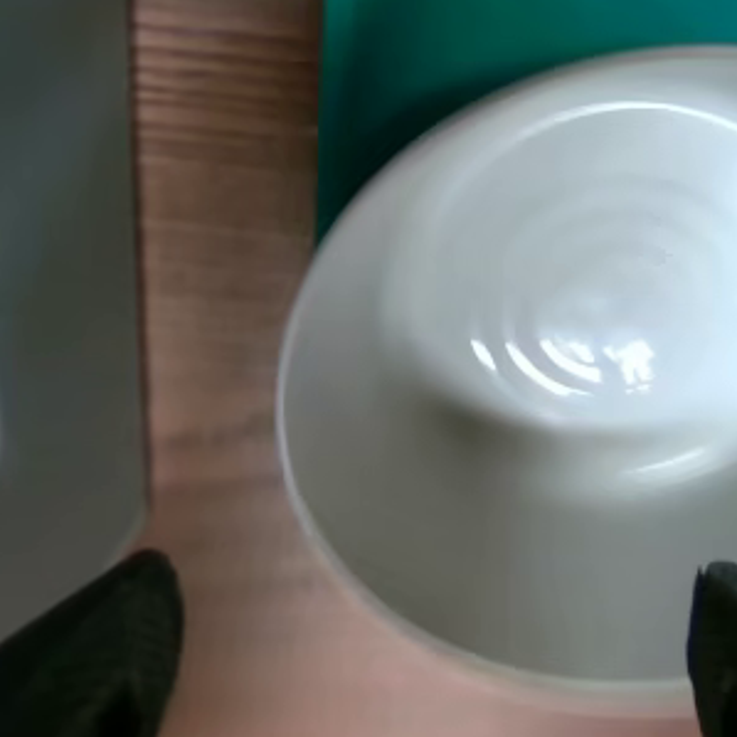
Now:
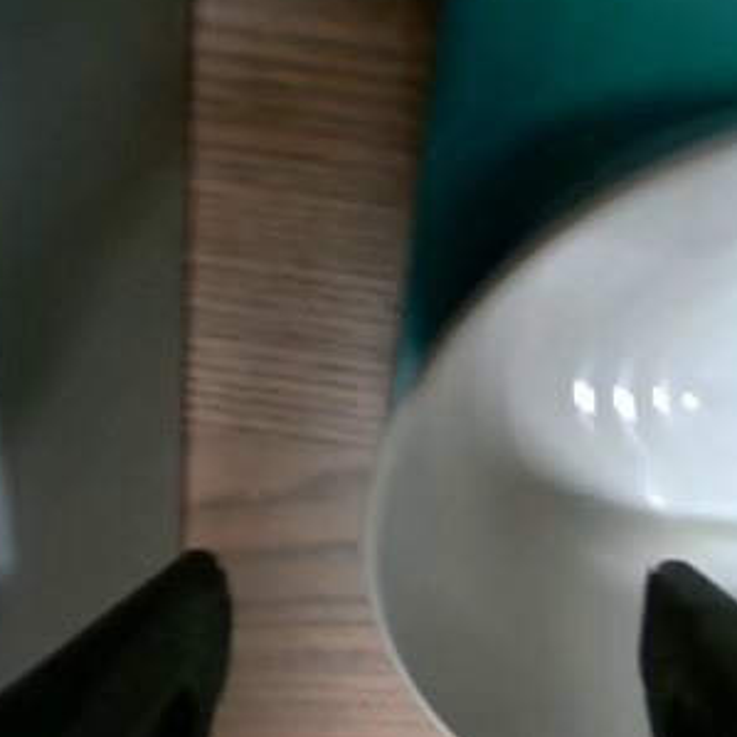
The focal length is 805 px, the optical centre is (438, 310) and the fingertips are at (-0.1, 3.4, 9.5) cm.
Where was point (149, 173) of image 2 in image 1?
[97, 148]
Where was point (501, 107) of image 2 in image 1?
[387, 83]
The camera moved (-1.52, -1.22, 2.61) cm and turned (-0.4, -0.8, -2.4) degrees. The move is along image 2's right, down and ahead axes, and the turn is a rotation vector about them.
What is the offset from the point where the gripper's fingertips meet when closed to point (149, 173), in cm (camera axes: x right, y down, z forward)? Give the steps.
Same point in image 1: (97, 148)
Lens distortion: small
Corrected for the turn = (97, 148) rotated by (0.4, 0.8, 2.4) degrees = (117, 129)
Shift in y = 129 - 173 = -44 px
Pixels from centre = 129 - 310 = -181 px
Depth = (focal length * move down - pixels from centre * move ahead) / shift = (805 * (-1.22) - (-181) * 2.61) / (-44) = (-982.1 - (-472.41)) / (-44) = -509.69 / (-44) = 11.6 cm
Right of the camera = (x - centre x) * depth / focal length = (149 - 438) * 11.6 / 805 = -4.2 cm
Down from the camera = (y - centre y) * depth / focal length = (173 - 310) * 11.6 / 805 = -2.0 cm
From the fingertips = (right, down, depth) - fingertips = (-4.2, -2.0, 11.6) - (-0.1, 3.4, 9.5) = (-4.1, -5.4, 2.1) cm
Would closing now pinch that exact spot? no
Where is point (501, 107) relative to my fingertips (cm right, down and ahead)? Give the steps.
Same point in image 1: (387, 83)
Lens distortion: small
Corrected for the turn = (387, 83) rotated by (0.4, 0.8, 2.4) degrees = (408, 75)
Shift in x = 408 - 501 = -93 px
Pixels from centre = 408 - 438 = -30 px
Depth = (focal length * move right - pixels from centre * move ahead) / shift = (805 * (-1.52) - (-30) * 2.61) / (-93) = (-1223.6 - (-78.3)) / (-93) = -1145.3 / (-93) = 12.3 cm
Right of the camera = (x - centre x) * depth / focal length = (501 - 438) * 12.3 / 805 = 1.0 cm
Down from the camera = (y - centre y) * depth / focal length = (107 - 310) * 12.3 / 805 = -3.1 cm
From the fingertips = (right, down, depth) - fingertips = (1.0, -3.1, 12.3) - (-0.1, 3.4, 9.5) = (1.1, -6.5, 2.8) cm
Would closing now pinch that exact spot? no
